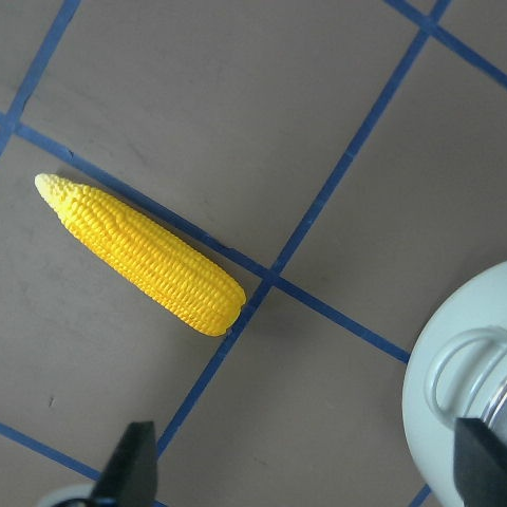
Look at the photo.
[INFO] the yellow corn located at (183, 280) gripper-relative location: 7.2 cm to the left, 1.7 cm up, 20.9 cm forward.
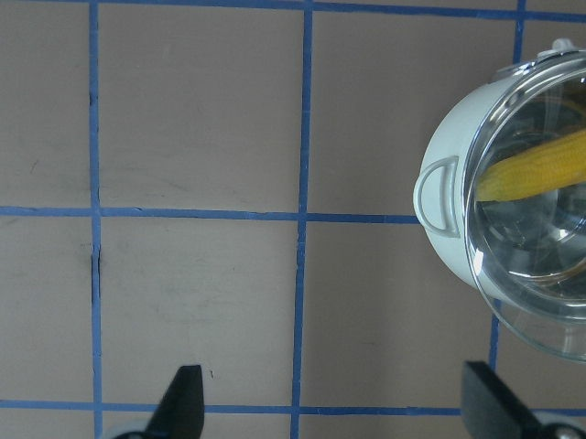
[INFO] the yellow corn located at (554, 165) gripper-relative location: 23.5 cm to the right, 8.5 cm up, 25.3 cm forward.
